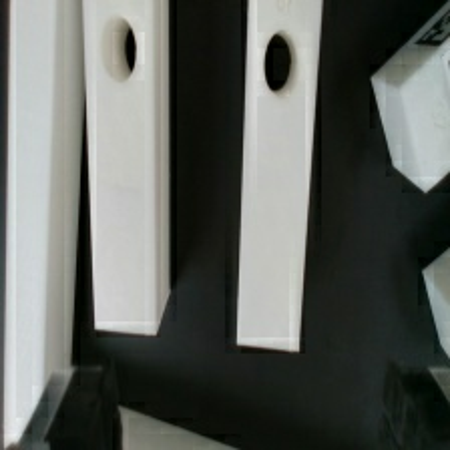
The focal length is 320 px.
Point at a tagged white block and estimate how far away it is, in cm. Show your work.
Position in the image: (280, 101)
Opposite edges: (245, 173), (309, 175)
Size in the image = sqrt((309 - 245)^2 + (175 - 173)^2) = 64 px
Actual size ≈ 2.8 cm
Distance = focal length * actual size / size in the image = 320 * 2.8 / 64 = 14.0 cm
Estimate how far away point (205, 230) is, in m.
0.178
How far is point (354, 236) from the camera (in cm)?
17.5
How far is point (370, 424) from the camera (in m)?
0.191
